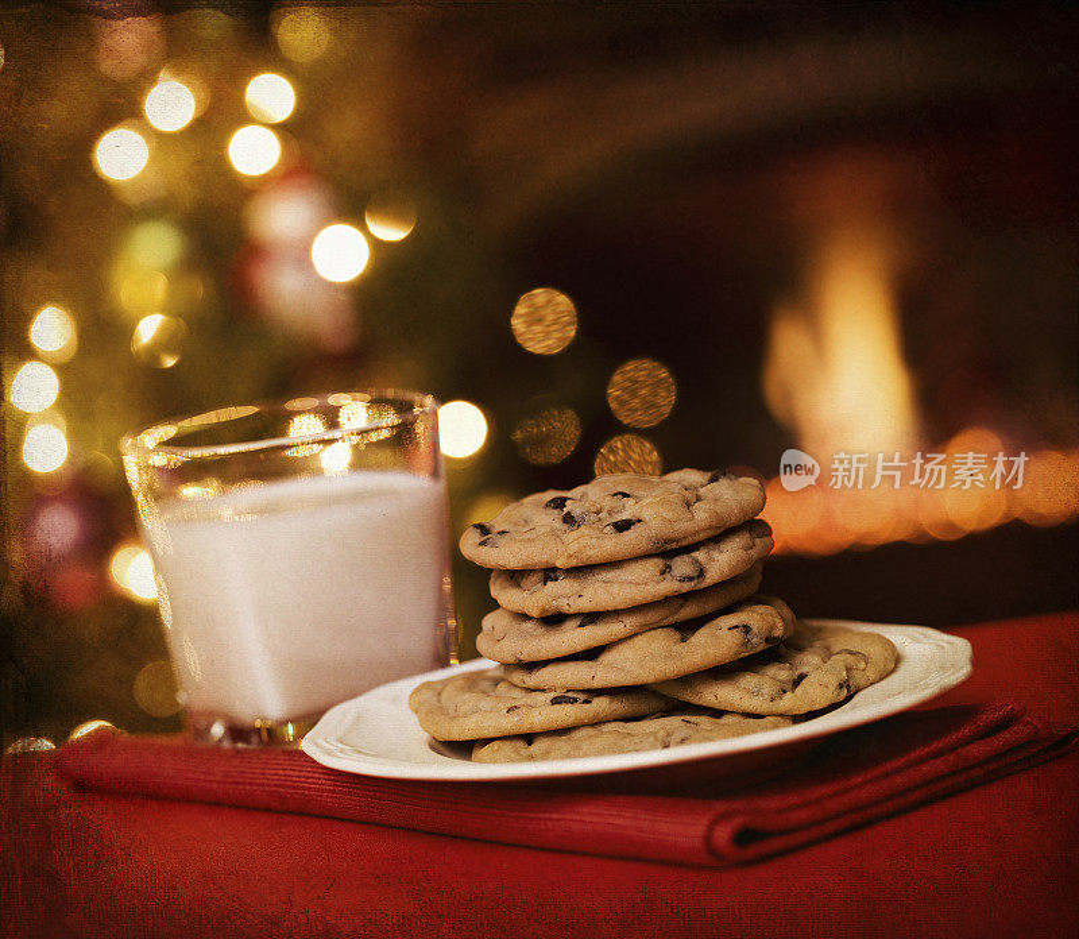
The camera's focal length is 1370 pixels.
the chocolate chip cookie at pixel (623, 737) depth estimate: 32.3 cm
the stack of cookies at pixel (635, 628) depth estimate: 33.1 cm
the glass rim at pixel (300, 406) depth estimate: 46.6 cm
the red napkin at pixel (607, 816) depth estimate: 31.0 cm
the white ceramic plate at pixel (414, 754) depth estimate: 34.6 cm
